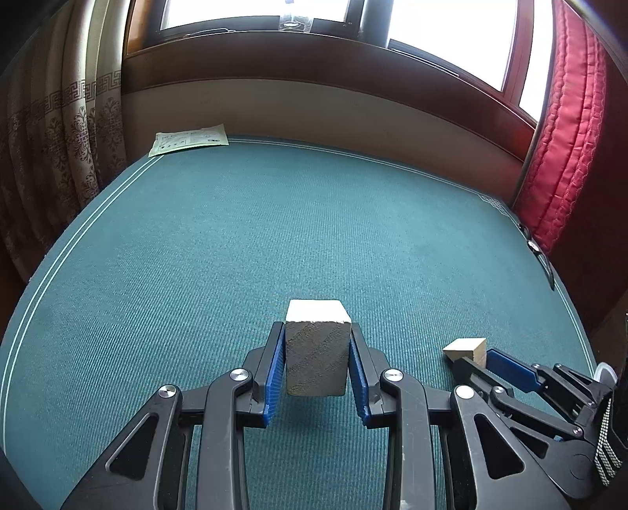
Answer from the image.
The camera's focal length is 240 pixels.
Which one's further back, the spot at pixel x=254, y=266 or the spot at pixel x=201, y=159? spot at pixel x=201, y=159
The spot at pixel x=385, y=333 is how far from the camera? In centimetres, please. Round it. 17
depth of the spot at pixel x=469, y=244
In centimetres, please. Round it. 27
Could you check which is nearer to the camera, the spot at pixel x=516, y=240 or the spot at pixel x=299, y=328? spot at pixel x=299, y=328
